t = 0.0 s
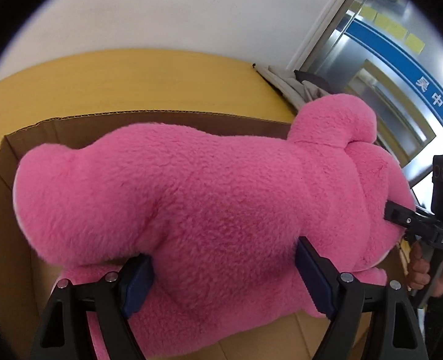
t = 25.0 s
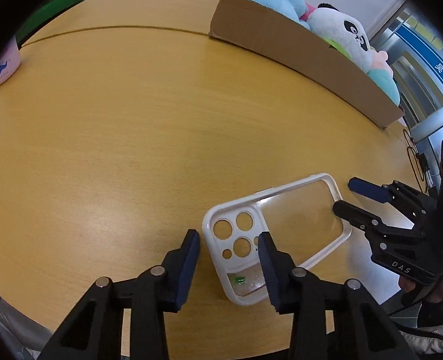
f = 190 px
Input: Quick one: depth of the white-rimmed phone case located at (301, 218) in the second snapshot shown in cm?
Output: 15.5 cm
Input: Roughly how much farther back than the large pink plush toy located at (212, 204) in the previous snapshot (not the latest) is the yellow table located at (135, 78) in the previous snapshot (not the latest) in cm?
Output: 24.3 cm
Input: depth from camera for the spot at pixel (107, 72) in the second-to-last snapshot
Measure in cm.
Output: 31.5 cm
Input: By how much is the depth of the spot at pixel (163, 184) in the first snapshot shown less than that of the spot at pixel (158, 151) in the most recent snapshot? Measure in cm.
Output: 6.0 cm
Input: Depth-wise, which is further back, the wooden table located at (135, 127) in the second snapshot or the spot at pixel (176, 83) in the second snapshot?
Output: the spot at pixel (176, 83) in the second snapshot
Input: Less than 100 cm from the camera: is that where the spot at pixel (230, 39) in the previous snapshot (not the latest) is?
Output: yep
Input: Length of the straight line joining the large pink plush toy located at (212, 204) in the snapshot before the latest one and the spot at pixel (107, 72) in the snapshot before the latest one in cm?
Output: 42.8 cm
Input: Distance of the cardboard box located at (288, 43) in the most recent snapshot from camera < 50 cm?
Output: yep
